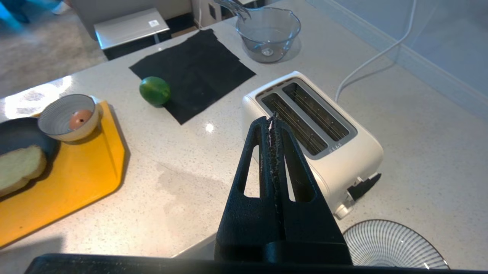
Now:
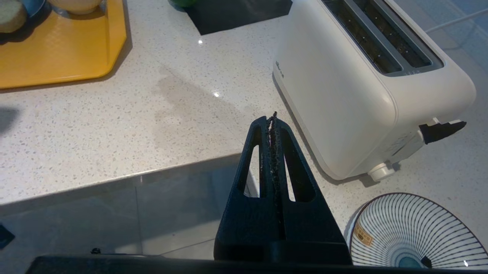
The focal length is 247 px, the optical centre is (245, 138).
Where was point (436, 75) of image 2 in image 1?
[352, 144]
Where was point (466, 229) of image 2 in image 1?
[420, 235]
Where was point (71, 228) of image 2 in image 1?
out of view
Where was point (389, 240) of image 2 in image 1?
[365, 261]
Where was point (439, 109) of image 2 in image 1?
[360, 169]
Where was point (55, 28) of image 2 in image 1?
[68, 157]
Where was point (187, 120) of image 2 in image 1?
[188, 206]
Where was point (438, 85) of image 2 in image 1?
[354, 153]
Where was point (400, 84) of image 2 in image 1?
[326, 162]
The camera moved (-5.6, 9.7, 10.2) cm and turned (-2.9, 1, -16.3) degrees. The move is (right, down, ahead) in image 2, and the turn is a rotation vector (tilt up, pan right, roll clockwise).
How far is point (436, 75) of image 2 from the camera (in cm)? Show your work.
Same point in image 1: (352, 144)
Lens distortion: small
Without the rotation = (352, 144) rotated by (2.9, -1, 16.3) degrees = (343, 161)
Disparity in x = 343 - 436 = -93 px
Pixels from centre = 343 - 245 = 98 px
Depth = (focal length * move right - pixels from centre * move ahead) / disparity = (247 * (-5.6) - 98 * 10.2) / (-93) = (-1383.2 - 999.6) / (-93) = -2382.8 / (-93) = 25.6 cm
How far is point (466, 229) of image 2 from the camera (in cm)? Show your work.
Same point in image 1: (420, 235)
Lens distortion: small
Without the rotation = (420, 235) rotated by (2.9, -1, 16.3) degrees = (379, 263)
Disparity in x = 379 - 466 = -87 px
Pixels from centre = 379 - 245 = 134 px
Depth = (focal length * move right - pixels from centre * move ahead) / disparity = (247 * (-5.6) - 134 * 10.2) / (-87) = (-1383.2 - 1366.8) / (-87) = -2750 / (-87) = 31.6 cm
